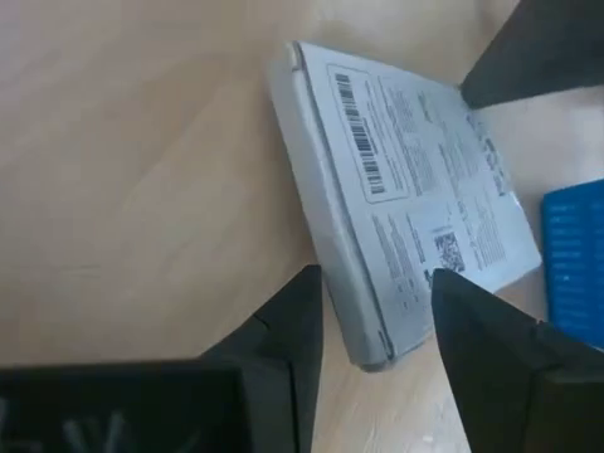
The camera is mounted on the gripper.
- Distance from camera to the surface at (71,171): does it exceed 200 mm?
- Nope.
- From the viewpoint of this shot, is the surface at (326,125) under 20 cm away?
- Yep.
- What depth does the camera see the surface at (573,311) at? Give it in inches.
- 8.8 in.
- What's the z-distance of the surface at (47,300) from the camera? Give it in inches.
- 3.4 in.
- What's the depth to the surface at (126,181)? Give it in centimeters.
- 9.5 cm.
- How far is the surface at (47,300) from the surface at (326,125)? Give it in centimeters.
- 7.5 cm.
